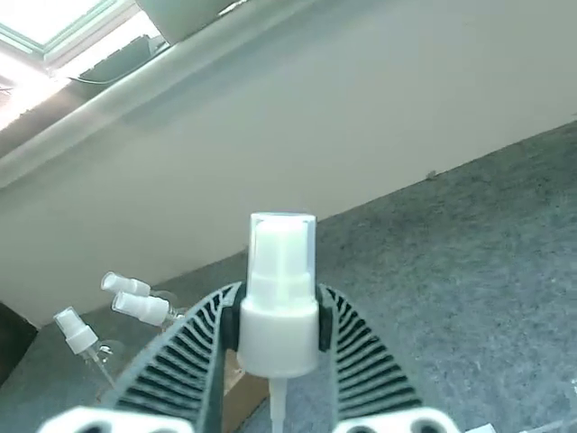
> Need depth of the surface at (398,133) from the camera.
Roughly 45.3 cm.
> how far away is the surface at (370,368) from the camera in this shot
Roughly 9.1 cm.
> How far into the scene is the surface at (564,389), counting from the camera?
Roughly 25.5 cm.
> distance from camera to the surface at (148,322)?
Roughly 34.8 cm.
> Quick one: depth of the surface at (487,24)?
Roughly 38.0 cm.
> Could you figure out which of the surface at (270,194) and the surface at (112,360) is farther away?
The surface at (270,194).
> Give the 3D distance separating the surface at (112,360) and the surface at (398,133).
Roughly 37.5 cm.
> need distance the surface at (270,194) to the surface at (148,322)
Roughly 22.8 cm.
